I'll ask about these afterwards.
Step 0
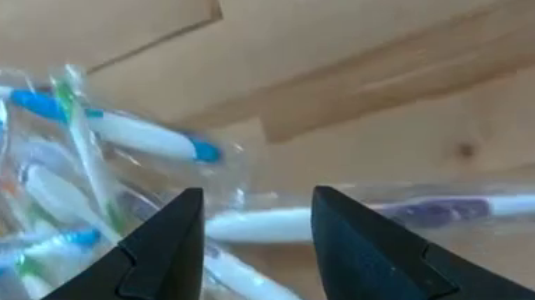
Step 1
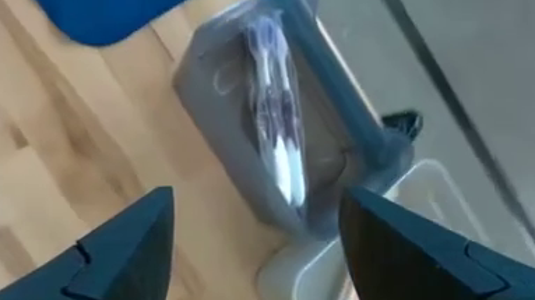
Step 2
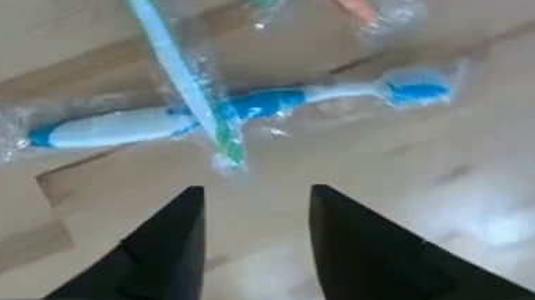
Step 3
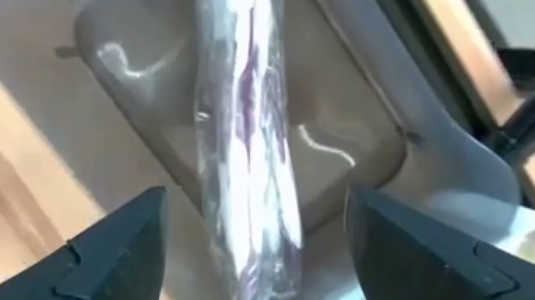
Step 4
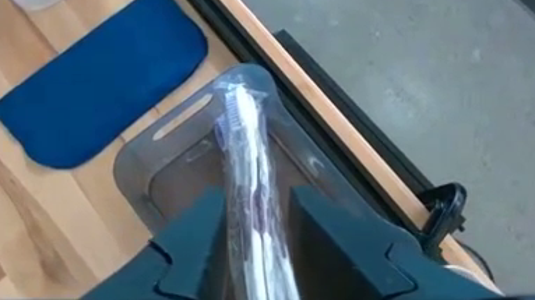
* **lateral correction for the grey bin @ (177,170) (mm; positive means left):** 52
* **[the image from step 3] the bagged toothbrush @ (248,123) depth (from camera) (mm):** 195
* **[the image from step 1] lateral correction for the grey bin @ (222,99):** left
